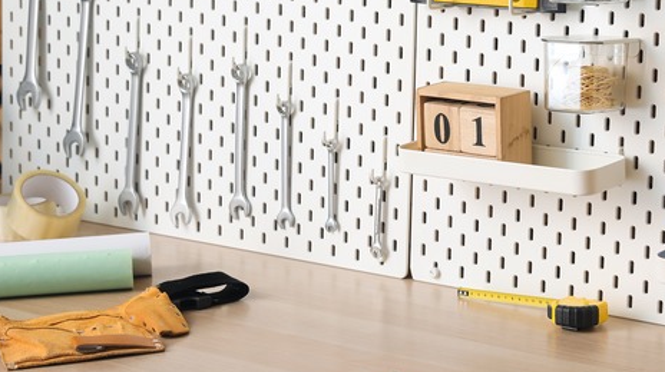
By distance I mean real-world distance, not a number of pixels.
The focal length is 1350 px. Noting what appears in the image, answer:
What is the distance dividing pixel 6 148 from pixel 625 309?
1.23m

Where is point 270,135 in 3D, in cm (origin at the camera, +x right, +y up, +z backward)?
(-10, 8, -216)

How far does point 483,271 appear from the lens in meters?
1.95

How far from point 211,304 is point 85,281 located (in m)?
0.19

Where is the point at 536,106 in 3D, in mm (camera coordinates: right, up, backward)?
(285, 111, -1872)

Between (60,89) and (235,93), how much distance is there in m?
0.39

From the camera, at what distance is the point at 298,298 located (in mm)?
1925

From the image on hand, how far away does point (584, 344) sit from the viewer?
5.64 ft

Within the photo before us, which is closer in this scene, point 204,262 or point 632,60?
point 632,60

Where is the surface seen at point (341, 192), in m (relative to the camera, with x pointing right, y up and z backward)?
(0.01, -0.01, -2.09)

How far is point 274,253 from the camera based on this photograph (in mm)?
2176

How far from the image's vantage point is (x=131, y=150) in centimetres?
231

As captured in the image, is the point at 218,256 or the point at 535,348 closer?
the point at 535,348

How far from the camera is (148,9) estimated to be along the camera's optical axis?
227cm

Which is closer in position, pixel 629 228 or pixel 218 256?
pixel 629 228

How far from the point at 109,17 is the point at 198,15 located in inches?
7.7

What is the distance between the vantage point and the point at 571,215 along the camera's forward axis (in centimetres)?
186

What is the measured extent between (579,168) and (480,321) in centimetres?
25

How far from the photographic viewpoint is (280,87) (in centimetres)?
213

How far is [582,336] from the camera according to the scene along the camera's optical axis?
1.75 m

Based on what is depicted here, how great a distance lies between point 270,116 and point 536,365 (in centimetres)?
71
